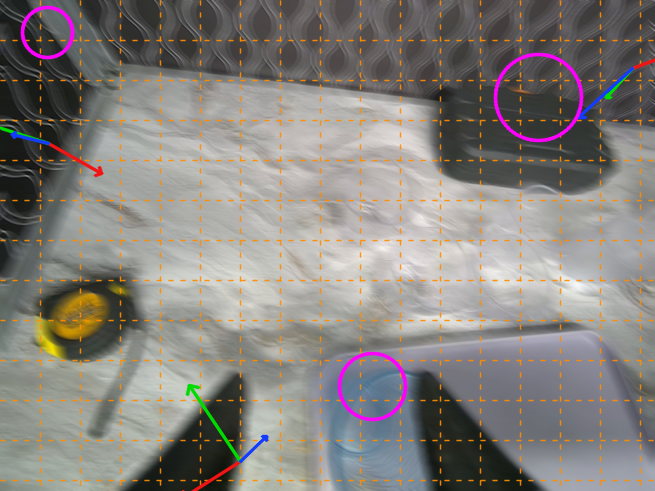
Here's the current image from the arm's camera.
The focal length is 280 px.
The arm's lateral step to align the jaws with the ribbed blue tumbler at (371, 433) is 4 cm to the right.
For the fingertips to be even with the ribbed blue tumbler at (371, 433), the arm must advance 10 cm.
